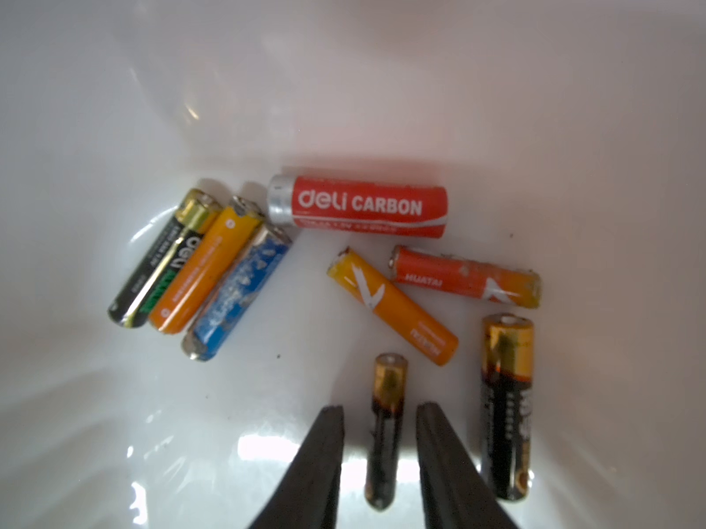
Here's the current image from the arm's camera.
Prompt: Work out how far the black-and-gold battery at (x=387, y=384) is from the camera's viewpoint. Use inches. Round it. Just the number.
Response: 4

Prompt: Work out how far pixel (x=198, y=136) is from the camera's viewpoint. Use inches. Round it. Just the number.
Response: 4

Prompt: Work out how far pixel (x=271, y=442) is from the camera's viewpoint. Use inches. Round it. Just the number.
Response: 4

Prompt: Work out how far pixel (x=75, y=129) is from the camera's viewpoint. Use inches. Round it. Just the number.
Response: 4

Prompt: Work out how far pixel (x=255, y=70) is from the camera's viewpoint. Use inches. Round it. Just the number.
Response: 3

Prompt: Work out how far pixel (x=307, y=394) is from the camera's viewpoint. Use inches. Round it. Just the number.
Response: 4

